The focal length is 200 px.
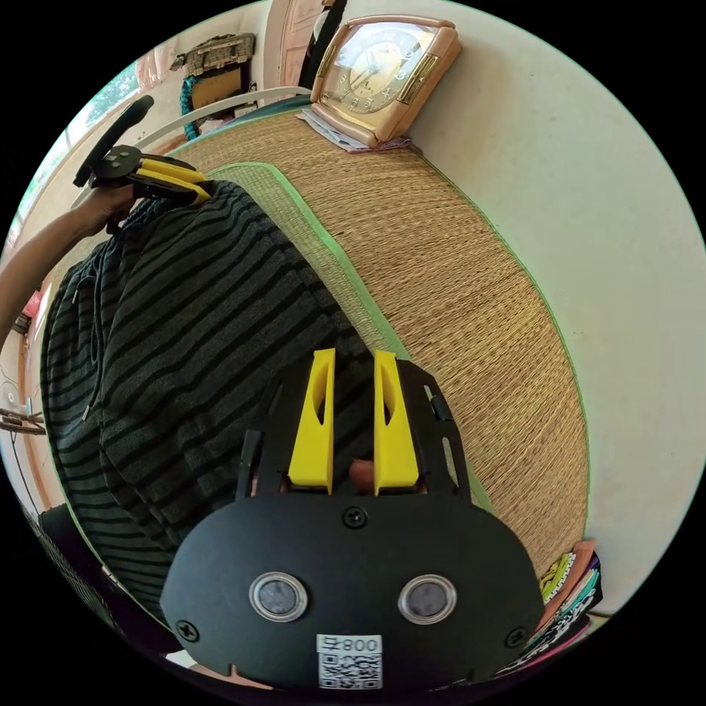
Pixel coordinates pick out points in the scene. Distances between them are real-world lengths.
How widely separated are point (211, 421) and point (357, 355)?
12.8 centimetres

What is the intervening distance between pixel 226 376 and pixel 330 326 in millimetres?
93

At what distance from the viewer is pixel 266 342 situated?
151 millimetres

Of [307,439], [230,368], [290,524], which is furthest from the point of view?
[230,368]

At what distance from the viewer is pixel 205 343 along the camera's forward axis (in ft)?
0.476

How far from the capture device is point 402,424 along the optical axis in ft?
0.251

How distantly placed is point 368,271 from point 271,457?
181 millimetres

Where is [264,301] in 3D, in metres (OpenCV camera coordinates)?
(-0.075, -0.046, 0.155)

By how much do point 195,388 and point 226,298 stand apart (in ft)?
0.264

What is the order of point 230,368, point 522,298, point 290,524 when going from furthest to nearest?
point 522,298 > point 230,368 > point 290,524

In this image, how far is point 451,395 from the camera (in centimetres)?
17.3

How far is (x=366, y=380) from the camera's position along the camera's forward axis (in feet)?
0.493

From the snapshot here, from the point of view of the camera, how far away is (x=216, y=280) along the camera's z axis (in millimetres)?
155

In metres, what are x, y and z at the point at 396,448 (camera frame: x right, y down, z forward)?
(0.014, 0.032, 0.069)

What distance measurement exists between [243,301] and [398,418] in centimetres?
15.2

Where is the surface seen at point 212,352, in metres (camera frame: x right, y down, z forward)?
(-0.118, -0.005, 0.145)

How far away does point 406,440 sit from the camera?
71 mm

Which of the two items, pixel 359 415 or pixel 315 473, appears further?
pixel 359 415

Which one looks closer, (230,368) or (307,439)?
(307,439)

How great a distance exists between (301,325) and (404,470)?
0.126 m

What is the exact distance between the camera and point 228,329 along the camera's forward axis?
0.150 metres

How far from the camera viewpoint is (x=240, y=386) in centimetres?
14.4

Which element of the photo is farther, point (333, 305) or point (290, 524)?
point (333, 305)
